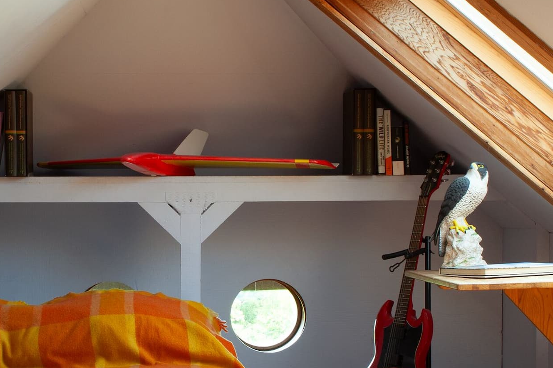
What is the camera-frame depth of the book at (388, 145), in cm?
412.1
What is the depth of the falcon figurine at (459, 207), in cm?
336.7
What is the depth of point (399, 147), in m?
4.164
